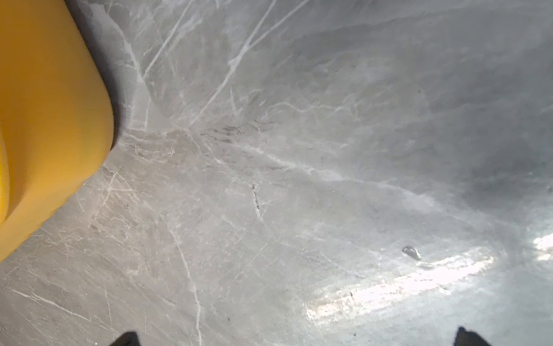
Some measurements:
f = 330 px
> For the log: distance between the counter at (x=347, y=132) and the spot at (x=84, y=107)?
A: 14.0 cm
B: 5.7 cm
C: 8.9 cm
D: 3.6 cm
A
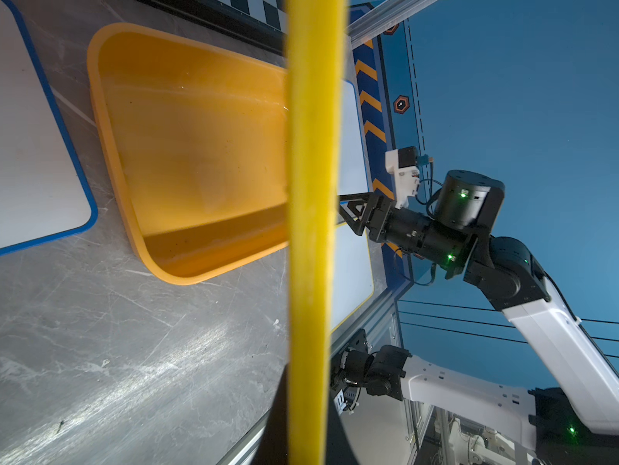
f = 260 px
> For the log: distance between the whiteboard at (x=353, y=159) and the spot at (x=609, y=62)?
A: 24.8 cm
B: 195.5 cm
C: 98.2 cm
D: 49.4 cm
D
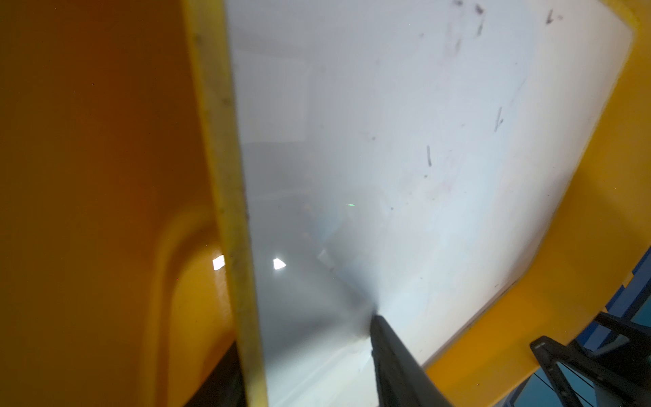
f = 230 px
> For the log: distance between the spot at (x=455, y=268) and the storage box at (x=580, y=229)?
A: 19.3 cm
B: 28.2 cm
A
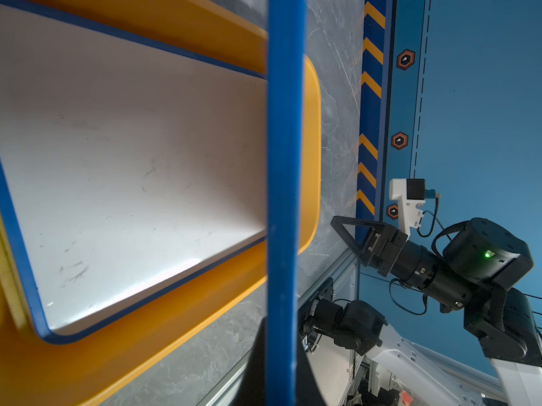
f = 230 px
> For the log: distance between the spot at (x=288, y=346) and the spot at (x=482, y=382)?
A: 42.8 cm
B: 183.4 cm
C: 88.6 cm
C
